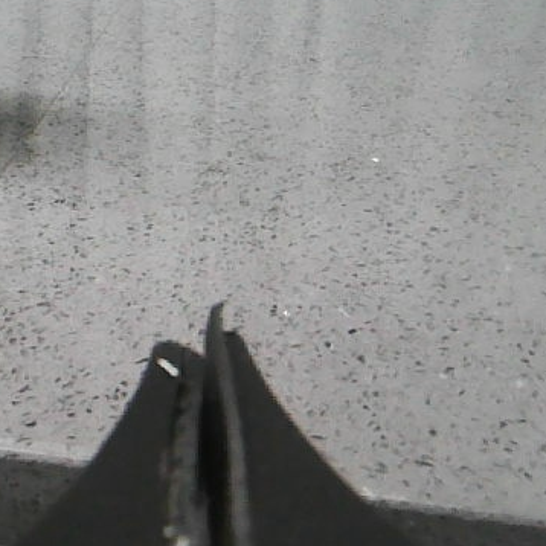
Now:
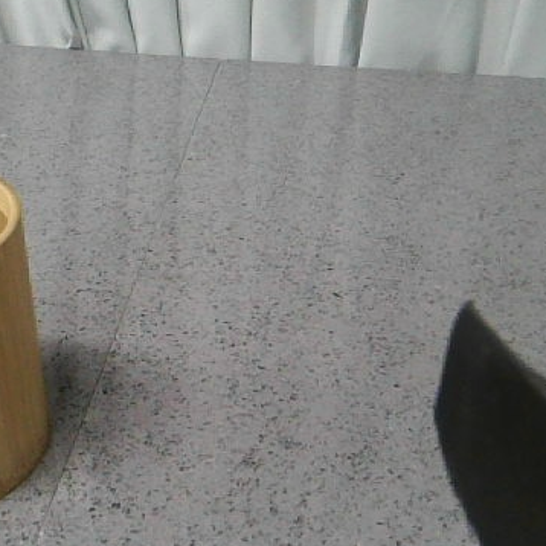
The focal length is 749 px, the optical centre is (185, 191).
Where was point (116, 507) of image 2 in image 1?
[60, 202]
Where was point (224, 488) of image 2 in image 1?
[187, 188]
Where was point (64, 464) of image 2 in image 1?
[0, 172]
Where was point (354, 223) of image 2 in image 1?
[331, 15]
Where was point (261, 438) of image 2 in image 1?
[230, 154]
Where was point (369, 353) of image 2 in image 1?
[351, 97]
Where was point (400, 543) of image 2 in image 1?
[391, 224]
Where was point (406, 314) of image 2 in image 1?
[390, 72]
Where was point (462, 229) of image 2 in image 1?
[448, 19]
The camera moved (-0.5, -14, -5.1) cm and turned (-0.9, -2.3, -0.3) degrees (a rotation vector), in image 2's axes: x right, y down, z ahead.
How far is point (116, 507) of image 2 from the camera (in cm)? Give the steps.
In image 1: (60, 202)
Lens distortion: small
Without the rotation = (60, 202) rotated by (0.9, 2.3, 0.3) degrees = (91, 190)
Parallax in y = 190 - 507 = -317 px
Pixels from centre = 190 - 191 = -1 px
Depth = (focal length × move down - pixels from centre × move ahead) / parallax = (749 × (-14) - (-1) × (-5.1)) / (-317) = (-10486 - 5.1) / (-317) = -10491.1 / (-317) = 33.1 cm
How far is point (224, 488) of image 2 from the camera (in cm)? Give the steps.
In image 1: (187, 188)
Lens distortion: small
Without the rotation = (187, 188) rotated by (0.9, 2.3, 0.3) degrees = (217, 176)
Parallax in y = 176 - 488 = -312 px
Pixels from centre = 176 - 191 = -15 px
Depth = (focal length × move down - pixels from centre × move ahead) / parallax = (749 × (-14) - (-15) × (-5.1)) / (-312) = (-10486 - 76.5) / (-312) = -10562.5 / (-312) = 33.9 cm
